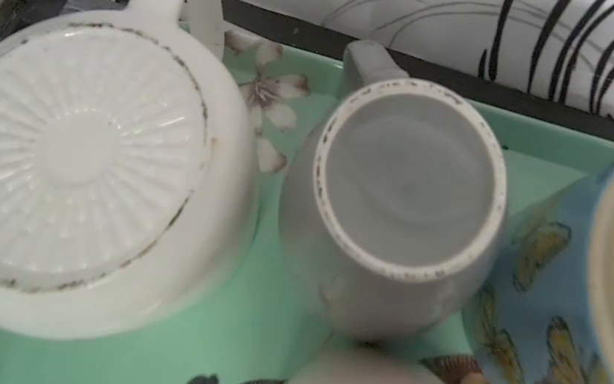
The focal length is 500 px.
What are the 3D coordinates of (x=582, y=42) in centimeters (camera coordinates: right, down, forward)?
(13.8, -6.9, 22.6)

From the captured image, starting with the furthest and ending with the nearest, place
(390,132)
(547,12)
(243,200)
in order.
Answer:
1. (547,12)
2. (243,200)
3. (390,132)

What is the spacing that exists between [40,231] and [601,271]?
144 millimetres

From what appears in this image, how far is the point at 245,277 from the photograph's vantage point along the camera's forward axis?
0.748ft

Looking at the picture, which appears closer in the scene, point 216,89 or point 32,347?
point 216,89

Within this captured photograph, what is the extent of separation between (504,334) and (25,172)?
154 mm

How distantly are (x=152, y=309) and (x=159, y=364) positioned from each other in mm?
80

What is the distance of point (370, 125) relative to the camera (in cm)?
13.5

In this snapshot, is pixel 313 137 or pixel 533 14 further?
pixel 533 14

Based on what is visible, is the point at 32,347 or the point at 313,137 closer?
the point at 313,137

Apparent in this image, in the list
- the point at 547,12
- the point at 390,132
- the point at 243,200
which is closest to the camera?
the point at 390,132

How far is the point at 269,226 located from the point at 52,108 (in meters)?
0.104

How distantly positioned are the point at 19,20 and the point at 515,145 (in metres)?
0.275

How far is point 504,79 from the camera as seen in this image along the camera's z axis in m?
0.265

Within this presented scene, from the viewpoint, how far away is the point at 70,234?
145 millimetres

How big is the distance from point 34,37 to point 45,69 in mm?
11

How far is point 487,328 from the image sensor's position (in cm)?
18.8

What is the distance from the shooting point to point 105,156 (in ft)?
0.491

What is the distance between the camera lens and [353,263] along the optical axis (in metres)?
0.129

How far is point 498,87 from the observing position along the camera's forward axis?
0.877 ft

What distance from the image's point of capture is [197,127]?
150 millimetres

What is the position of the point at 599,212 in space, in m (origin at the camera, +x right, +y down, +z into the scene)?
(0.074, 0.005, 0.119)

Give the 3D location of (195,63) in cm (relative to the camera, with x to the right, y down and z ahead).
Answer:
(-3.4, -3.8, 15.6)
